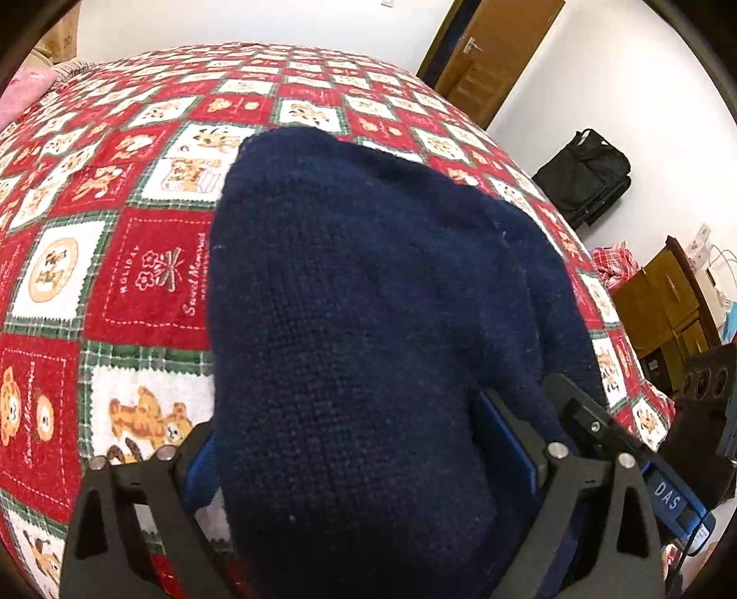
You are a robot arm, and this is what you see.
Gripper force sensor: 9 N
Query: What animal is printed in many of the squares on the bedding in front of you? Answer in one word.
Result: Bear
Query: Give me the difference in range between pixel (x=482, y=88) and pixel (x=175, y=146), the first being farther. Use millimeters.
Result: About 1234 millimetres further away.
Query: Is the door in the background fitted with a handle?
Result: Yes, the door has a metal handle.
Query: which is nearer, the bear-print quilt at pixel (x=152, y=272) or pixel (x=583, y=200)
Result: The bear-print quilt at pixel (x=152, y=272), it seems.
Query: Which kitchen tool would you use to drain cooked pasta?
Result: A colander
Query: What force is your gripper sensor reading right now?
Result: My gripper force sensor reads 9 N.
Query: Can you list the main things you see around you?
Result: I see a dark blue knitted garment, a patterned bed cover, a wooden door, a black bag and a wooden cabinet with drawers.
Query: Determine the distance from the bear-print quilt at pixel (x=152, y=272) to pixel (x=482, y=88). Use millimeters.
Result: approx 2309 millimetres
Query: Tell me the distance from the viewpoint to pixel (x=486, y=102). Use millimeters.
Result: Maybe 1486 millimetres.
